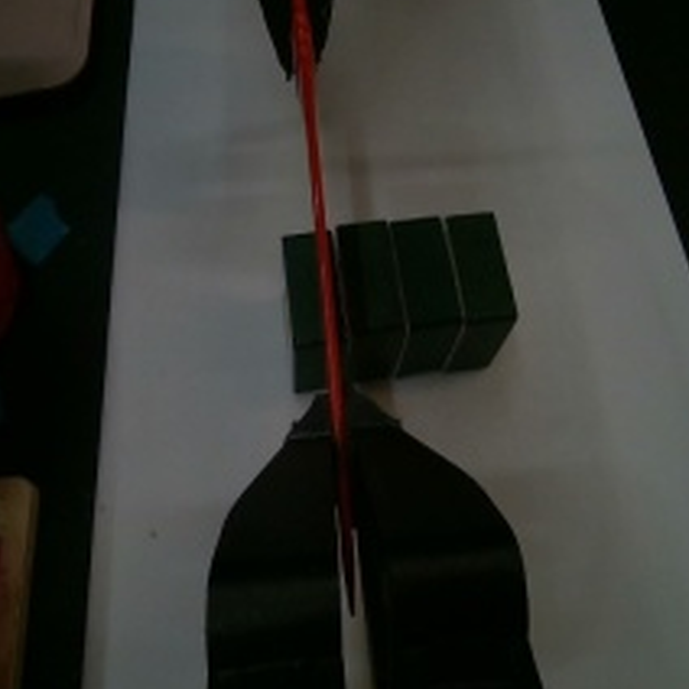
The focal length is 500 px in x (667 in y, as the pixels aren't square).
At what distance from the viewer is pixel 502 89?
24.2cm

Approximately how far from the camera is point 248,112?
8.90 inches

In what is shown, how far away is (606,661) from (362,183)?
163mm

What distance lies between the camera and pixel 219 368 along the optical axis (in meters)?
0.188

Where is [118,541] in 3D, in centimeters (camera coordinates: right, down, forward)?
(-7.7, 5.1, 16.8)

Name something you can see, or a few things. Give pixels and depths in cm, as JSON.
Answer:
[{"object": "white cutting board", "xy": [576, 151], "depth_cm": 23.4}]

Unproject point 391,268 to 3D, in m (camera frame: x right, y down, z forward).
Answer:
(0.016, -0.019, 0.169)

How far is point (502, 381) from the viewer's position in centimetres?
19.6

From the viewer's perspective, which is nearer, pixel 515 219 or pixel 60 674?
pixel 60 674

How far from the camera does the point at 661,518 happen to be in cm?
18.4

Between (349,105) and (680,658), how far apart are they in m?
0.207

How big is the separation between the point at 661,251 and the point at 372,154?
13.0 cm

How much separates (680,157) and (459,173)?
10.7 centimetres

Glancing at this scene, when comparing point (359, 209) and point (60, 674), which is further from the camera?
point (359, 209)

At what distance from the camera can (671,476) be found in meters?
0.189

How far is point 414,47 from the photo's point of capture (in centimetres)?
24.7

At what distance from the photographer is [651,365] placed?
0.666ft
